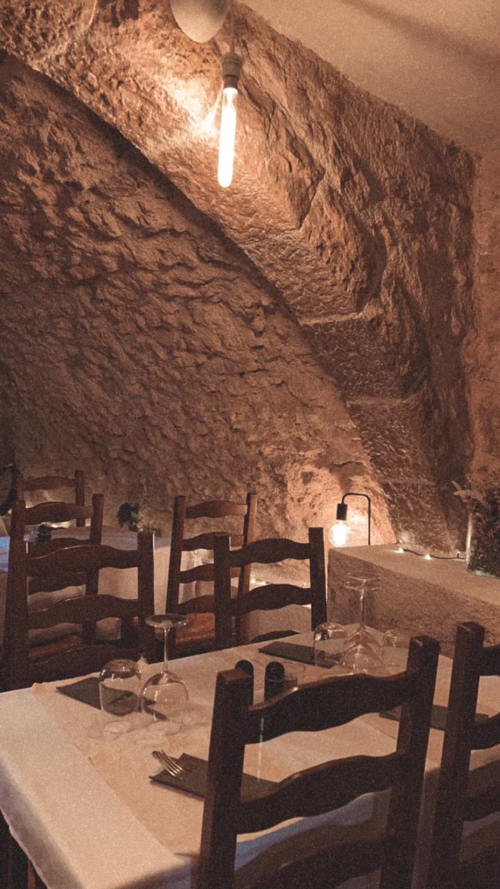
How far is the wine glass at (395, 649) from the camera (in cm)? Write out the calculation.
Opposite edges: (396, 630), (392, 674)
True size ≈ 11.0 cm
Apparent size = √((396 − 392)² + (674 − 630)²) = 44 px
Focal length ≈ 730 px
Depth = focal length × true size / apparent size = 730 × 11.0 / 44 = 182.5 cm
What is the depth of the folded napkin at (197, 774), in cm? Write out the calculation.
Opposite edges: (169, 758), (268, 790)
True size ≈ 17.4 cm
Apparent size = √((268 − 169)² + (790 − 758)²) = 104 px
Depth = focal length × true size / apparent size = 730 × 17.4 / 104 = 122.1 cm
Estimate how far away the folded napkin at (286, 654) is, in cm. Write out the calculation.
Opposite edges: (259, 648), (314, 659)
True size ≈ 14.7 cm
Apparent size = √((314 − 259)² + (659 − 648)²) = 56 px
Depth = focal length × true size / apparent size = 730 × 14.7 / 56 = 191.6 cm
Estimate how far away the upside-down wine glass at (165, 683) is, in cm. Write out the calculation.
Opposite edges: (166, 614), (166, 734)
True size ≈ 24.0 cm
Apparent size = 734 − 614 = 120 px
Depth = focal length × true size / apparent size = 730 × 24.0 / 120 = 146.0 cm
